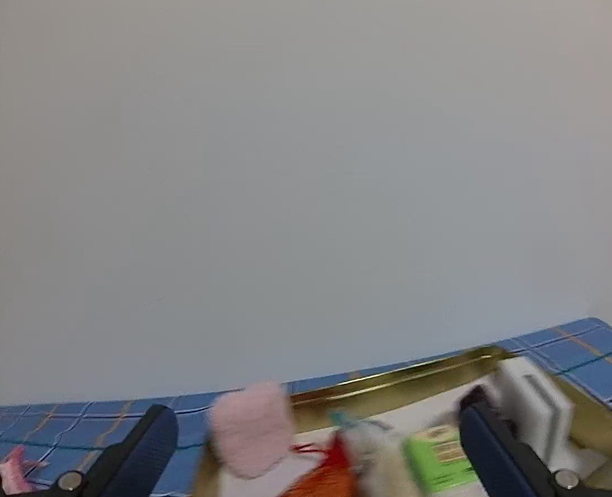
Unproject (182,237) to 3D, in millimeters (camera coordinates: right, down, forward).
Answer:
(-152, -17, 405)

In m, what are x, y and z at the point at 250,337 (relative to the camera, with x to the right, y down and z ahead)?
(-0.071, 0.110, 0.417)

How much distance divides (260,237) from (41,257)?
34.6 centimetres

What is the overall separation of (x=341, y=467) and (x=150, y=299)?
327 millimetres

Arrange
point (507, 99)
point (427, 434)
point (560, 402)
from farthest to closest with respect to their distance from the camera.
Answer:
point (507, 99) > point (427, 434) > point (560, 402)

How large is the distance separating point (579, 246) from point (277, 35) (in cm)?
52.0

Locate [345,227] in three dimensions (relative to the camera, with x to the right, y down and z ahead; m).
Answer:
(0.046, -0.026, 0.403)

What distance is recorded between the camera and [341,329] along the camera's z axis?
0.416 metres

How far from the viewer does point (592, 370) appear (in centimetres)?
27.0

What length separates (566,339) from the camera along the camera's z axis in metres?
0.359

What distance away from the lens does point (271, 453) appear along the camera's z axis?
0.235m

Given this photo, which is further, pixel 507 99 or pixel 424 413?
pixel 507 99

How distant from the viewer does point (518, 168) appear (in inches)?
15.41

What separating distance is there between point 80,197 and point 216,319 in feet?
0.864

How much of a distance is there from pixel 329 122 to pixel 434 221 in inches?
6.83

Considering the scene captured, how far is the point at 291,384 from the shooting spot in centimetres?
41.6

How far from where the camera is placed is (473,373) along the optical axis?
1.015 ft

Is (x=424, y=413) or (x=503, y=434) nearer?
(x=503, y=434)

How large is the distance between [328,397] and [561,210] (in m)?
0.420

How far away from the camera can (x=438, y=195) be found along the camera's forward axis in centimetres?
39.8

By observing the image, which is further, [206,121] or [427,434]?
[206,121]

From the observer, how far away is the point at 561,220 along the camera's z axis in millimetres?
399

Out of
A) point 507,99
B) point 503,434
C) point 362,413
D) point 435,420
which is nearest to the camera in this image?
point 503,434
